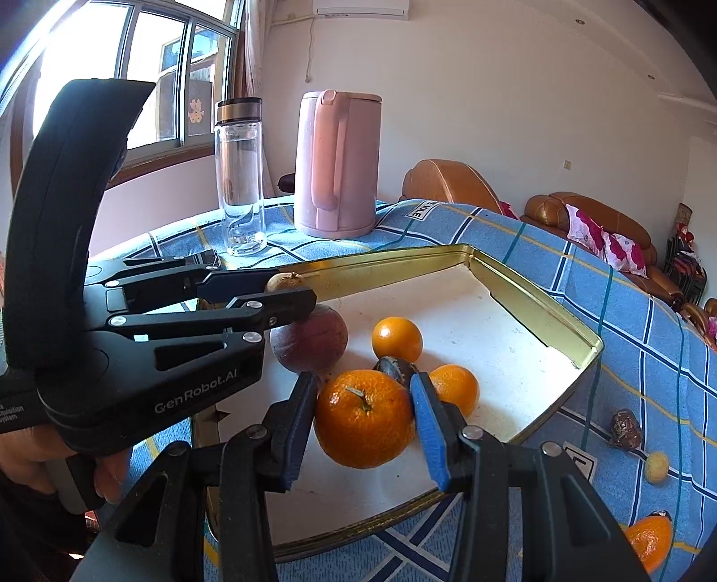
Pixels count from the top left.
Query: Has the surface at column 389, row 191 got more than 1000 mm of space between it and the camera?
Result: yes
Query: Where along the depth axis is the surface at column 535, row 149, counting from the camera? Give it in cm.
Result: 185.4 cm
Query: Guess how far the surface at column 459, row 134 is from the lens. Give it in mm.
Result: 1923 mm
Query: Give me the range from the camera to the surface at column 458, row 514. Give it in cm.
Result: 11.3 cm
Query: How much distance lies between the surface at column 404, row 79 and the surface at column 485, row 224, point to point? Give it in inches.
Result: 87.9 in
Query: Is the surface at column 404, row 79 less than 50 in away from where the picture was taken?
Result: no
